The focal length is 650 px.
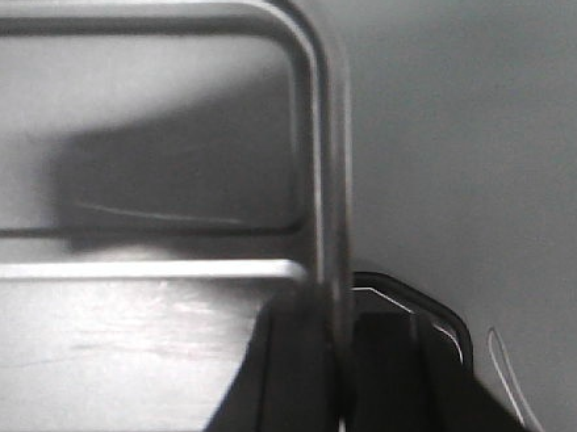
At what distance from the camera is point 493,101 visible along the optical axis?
0.912 m

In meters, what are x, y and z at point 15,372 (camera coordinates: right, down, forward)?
(-0.061, 0.035, 0.153)

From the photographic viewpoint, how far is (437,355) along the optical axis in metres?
0.097

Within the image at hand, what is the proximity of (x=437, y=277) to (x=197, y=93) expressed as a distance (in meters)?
0.978

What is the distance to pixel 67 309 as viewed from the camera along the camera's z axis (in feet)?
0.477

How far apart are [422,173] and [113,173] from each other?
2.809 feet

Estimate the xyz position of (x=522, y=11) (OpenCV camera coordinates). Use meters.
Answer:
(0.329, -0.289, 0.888)

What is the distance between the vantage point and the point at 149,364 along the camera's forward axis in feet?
0.494

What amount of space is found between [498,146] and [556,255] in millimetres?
217

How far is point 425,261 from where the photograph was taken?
1061mm

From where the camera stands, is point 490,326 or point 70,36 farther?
point 490,326

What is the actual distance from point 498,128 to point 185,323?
0.849m

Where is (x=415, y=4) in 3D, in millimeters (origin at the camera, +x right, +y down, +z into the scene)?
(183, -305, 916)

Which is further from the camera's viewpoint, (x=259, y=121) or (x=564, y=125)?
(x=564, y=125)

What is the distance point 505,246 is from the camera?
1.015 metres

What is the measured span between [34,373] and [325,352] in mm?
83

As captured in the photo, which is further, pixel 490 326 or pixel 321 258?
pixel 490 326

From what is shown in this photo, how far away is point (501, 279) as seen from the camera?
104.3 cm

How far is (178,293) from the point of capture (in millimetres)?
142

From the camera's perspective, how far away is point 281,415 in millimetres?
85

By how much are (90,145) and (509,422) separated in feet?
0.308
